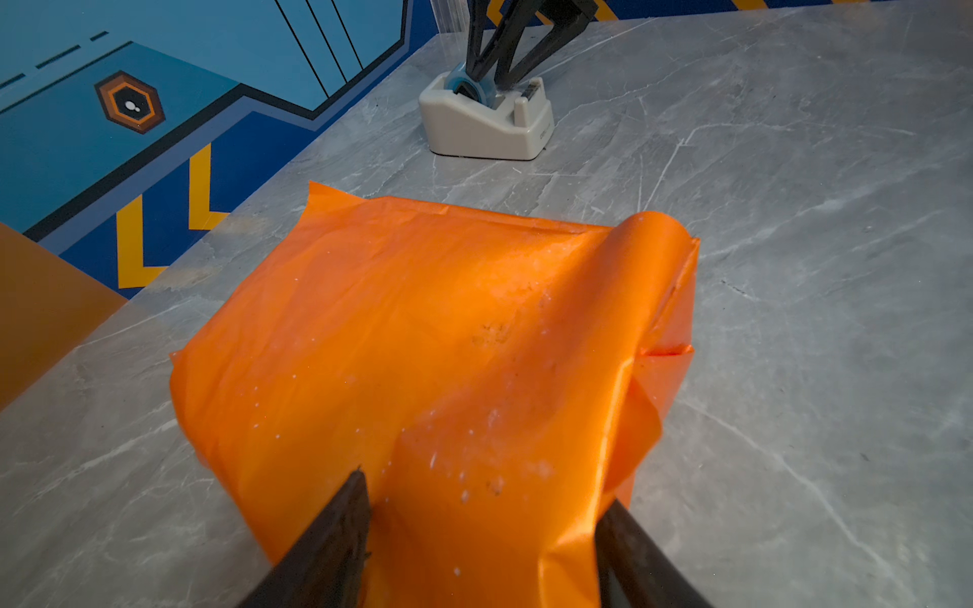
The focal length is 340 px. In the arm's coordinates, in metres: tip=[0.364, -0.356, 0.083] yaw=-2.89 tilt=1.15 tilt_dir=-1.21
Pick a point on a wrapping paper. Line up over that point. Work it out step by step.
Wrapping paper: at (447, 327)
Spot straight below the gripper: (477, 490)
Error right in the picture ≈ -0.007 m
Error up in the picture ≈ 0.045 m
Picture right, in the arm's axes = (cos(yaw), sin(yaw)) = (cos(-2.89), sin(-2.89)) = (-0.969, -0.249)
Picture up, in the arm's axes = (-sin(yaw), cos(yaw)) = (0.249, -0.969)
Move = error right × picture right + error up × picture up = -0.007 × (-0.969, -0.249) + 0.045 × (0.249, -0.969) = (0.018, -0.042) m
Goal = tip + move = (0.364, -0.356) + (0.018, -0.042) = (0.382, -0.398) m
Distance to move = √(0.018² + (-0.042)²) = 0.046 m
Lined up before the move (within 0.02 m)? 0.046 ≥ 0.02, so no
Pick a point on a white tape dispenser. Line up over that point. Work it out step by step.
White tape dispenser: at (483, 120)
Spot straight below the gripper: (477, 490)
Error right in the picture ≈ -0.001 m
Error up in the picture ≈ 0.272 m
Picture right, in the arm's axes = (cos(yaw), sin(yaw)) = (cos(-2.89), sin(-2.89)) = (-0.969, -0.249)
Picture up, in the arm's axes = (-sin(yaw), cos(yaw)) = (0.249, -0.969)
Move = error right × picture right + error up × picture up = -0.001 × (-0.969, -0.249) + 0.272 × (0.249, -0.969) = (0.069, -0.263) m
Goal = tip + move = (0.364, -0.356) + (0.069, -0.263) = (0.433, -0.619) m
Distance to move = √(0.069² + (-0.263)²) = 0.272 m
Lined up before the move (within 0.02 m)? 0.272 ≥ 0.02, so no
